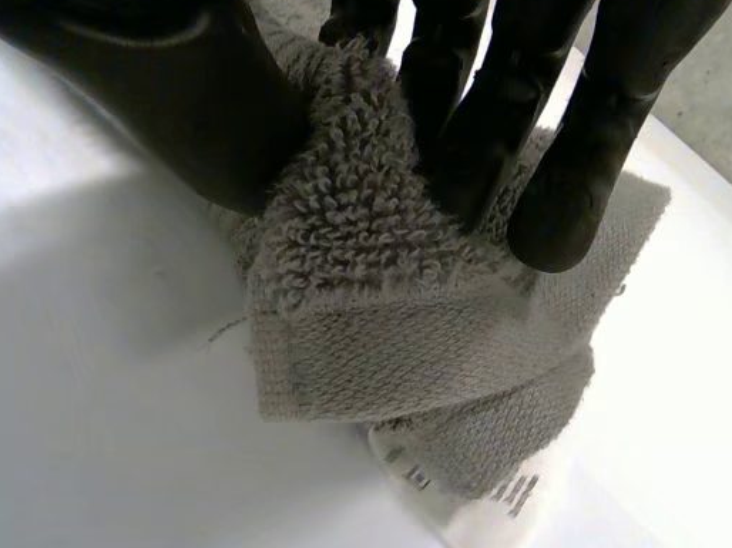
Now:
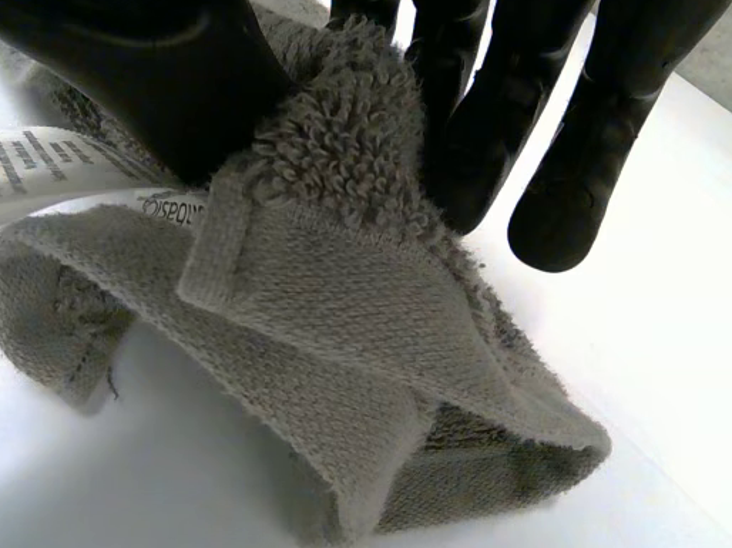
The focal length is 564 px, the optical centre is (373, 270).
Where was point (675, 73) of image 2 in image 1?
hidden
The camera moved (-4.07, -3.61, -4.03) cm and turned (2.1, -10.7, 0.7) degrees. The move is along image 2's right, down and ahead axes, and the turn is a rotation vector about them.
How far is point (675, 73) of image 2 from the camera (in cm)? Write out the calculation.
Same point in image 1: hidden, so can't triangulate
Depth by eye ≈ 60.6 cm
